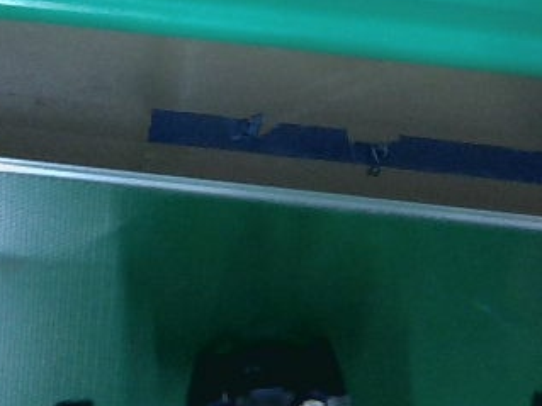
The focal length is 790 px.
- farther one between the spot at pixel [208, 92] and the spot at pixel [294, 325]: The spot at pixel [208, 92].
- depth reading for the spot at pixel [437, 315]: 17.3 centimeters.
- farther from viewpoint the spot at pixel [60, 196] vs the spot at pixel [97, 131]: The spot at pixel [97, 131].
- distance camera to the spot at pixel [112, 381]: 17.1 centimeters.
- camera-to-spot at pixel [471, 287] distance: 17.2 centimeters.
